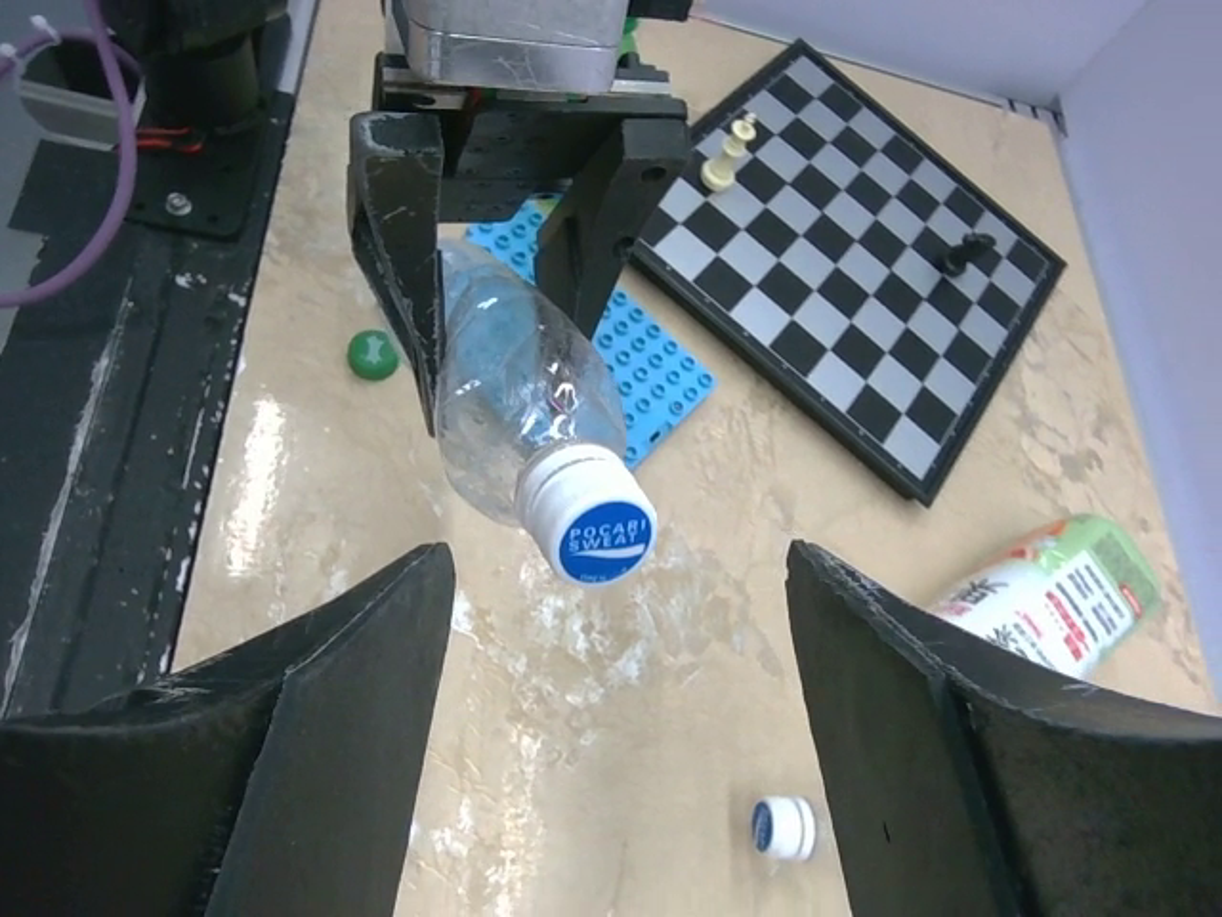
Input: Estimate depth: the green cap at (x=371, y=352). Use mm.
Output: roughly 446mm
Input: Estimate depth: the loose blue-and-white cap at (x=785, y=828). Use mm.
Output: roughly 381mm
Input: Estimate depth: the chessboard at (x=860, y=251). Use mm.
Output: roughly 586mm
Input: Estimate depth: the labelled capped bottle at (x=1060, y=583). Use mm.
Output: roughly 454mm
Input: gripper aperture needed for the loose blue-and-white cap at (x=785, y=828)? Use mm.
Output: roughly 32mm
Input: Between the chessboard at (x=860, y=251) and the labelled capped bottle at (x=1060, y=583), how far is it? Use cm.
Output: roughly 28.6cm
